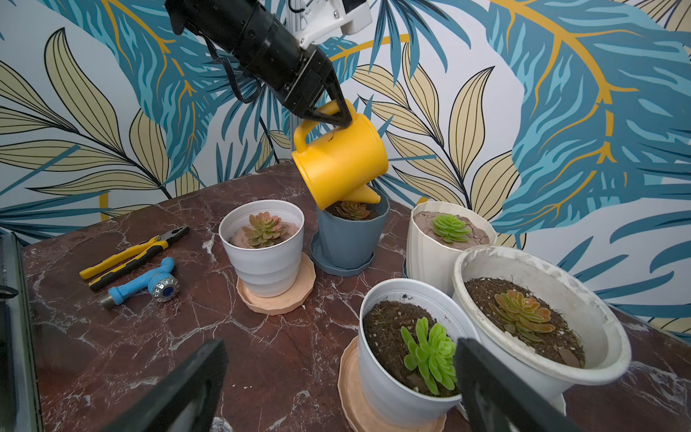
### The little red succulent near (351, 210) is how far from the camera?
16.7 in

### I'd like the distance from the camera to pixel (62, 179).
20.0 in

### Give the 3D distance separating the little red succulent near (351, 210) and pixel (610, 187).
18.6 in

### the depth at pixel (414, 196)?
28.4 in

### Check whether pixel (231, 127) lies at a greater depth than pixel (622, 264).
yes

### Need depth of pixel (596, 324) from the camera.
10.8 in

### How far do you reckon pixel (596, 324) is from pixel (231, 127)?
32.8 in

